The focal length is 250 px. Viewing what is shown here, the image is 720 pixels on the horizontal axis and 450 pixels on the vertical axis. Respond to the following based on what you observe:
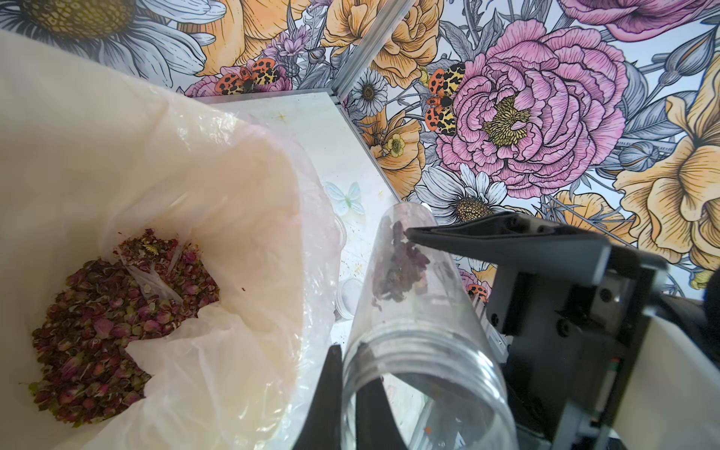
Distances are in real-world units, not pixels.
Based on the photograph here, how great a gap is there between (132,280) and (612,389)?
407 mm

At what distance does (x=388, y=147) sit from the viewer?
0.788 m

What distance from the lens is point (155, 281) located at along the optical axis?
292 mm

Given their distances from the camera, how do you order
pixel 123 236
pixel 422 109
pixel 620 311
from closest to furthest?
pixel 620 311
pixel 123 236
pixel 422 109

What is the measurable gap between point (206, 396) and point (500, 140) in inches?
27.11

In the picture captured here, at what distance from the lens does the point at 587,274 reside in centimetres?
10.7

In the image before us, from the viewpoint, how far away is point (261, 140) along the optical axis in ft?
0.661

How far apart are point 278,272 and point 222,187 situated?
0.363ft

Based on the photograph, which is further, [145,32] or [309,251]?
[145,32]

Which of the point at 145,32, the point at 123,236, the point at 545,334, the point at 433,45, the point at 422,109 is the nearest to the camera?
the point at 545,334

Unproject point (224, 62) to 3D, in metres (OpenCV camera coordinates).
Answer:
(-0.245, -0.278, 0.483)

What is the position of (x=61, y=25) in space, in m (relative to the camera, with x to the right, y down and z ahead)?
(-0.350, -0.216, 0.302)

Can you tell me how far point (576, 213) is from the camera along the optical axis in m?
0.567

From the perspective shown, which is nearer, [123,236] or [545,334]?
[545,334]

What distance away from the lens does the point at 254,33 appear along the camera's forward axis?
0.470 meters

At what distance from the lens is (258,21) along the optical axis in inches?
17.99

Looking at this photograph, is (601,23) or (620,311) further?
(601,23)

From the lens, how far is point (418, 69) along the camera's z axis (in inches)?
25.69

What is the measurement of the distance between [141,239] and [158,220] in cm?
4.4

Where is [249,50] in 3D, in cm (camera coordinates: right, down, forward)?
(-20.2, -30.7, 49.6)

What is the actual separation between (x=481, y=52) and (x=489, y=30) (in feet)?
0.123

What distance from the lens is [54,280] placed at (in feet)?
0.842

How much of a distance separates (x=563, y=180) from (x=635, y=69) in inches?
8.09
